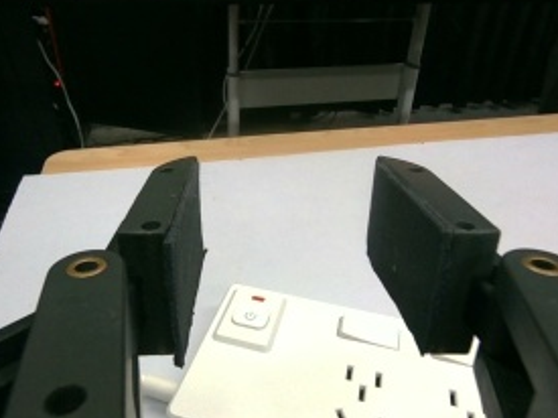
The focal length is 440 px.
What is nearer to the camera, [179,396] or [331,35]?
[179,396]

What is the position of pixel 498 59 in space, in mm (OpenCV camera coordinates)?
(1174, -801, 2429)

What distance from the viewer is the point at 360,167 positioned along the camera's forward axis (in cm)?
44.4

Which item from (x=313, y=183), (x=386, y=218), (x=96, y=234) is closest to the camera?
(x=386, y=218)

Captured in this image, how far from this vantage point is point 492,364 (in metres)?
0.078

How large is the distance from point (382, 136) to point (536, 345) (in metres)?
0.506

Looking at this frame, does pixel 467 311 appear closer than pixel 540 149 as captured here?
Yes

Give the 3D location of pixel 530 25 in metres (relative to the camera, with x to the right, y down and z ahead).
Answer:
(1.309, -0.959, 2.366)

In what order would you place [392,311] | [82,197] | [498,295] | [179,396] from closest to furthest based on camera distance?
[498,295] < [179,396] < [392,311] < [82,197]

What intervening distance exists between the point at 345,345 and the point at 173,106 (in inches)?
73.00

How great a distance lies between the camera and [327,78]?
1.854 meters

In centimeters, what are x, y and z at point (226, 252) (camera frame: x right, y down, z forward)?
(-3.8, 3.2, 31.6)

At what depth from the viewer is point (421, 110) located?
2.475 metres

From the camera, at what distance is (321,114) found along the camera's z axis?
2178mm

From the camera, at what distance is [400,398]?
195mm

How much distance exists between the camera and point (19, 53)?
1247 mm

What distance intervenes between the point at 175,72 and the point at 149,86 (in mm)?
141

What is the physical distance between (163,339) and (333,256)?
24.1 centimetres

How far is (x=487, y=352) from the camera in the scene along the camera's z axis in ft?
0.261

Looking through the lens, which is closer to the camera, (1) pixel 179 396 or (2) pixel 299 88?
(1) pixel 179 396

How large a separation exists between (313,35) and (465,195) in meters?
1.854

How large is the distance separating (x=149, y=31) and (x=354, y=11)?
942mm

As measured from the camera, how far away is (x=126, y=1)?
100.5 centimetres
